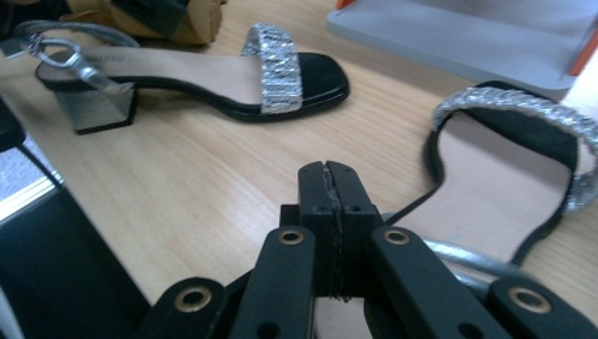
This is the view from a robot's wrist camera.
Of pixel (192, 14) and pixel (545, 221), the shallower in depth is pixel (545, 221).
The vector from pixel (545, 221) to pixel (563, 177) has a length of 4.0 cm.
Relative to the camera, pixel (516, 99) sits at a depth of 17.8 cm.
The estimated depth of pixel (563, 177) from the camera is 17.5 cm.
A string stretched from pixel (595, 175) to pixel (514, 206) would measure 4.4 cm.
